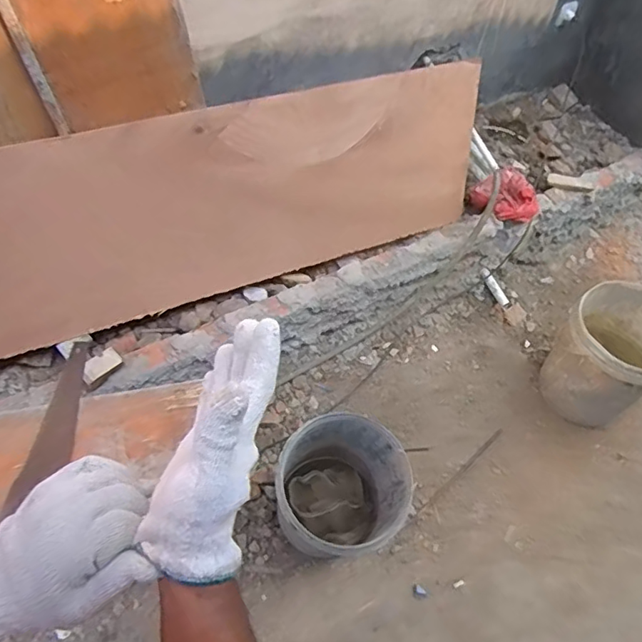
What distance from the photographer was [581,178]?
208.5cm

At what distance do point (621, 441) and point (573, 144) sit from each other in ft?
4.088

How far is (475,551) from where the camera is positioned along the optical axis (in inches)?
61.28

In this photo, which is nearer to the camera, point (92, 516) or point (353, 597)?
point (92, 516)

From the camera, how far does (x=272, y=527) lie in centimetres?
156.9

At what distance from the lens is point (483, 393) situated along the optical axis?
72.09 inches

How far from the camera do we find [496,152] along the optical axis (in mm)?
2197

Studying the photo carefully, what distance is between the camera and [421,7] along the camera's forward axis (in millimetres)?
1770

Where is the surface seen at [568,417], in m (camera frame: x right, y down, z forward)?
(0.825, 0.322, 1.804)

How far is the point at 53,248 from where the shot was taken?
4.683 ft

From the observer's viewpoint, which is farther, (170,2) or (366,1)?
(366,1)

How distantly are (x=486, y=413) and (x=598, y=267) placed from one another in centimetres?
91.8

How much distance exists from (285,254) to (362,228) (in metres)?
0.267

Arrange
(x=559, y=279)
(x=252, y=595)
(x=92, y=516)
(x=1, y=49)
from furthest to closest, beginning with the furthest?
(x=559, y=279) → (x=252, y=595) → (x=1, y=49) → (x=92, y=516)

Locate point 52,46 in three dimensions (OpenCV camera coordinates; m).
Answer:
(-0.548, -0.561, 1.105)

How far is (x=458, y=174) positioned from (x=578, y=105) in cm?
107.4

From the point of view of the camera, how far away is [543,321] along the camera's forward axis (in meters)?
2.052

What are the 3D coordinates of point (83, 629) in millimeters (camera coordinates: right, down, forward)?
(-611, 793, 1392)

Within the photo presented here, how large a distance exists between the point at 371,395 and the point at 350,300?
31.7 cm

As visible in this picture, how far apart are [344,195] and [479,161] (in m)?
0.605

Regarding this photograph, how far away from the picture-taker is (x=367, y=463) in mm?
1490

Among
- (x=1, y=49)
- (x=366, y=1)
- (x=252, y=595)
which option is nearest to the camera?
(x=1, y=49)

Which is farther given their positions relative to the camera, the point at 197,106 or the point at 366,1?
the point at 366,1
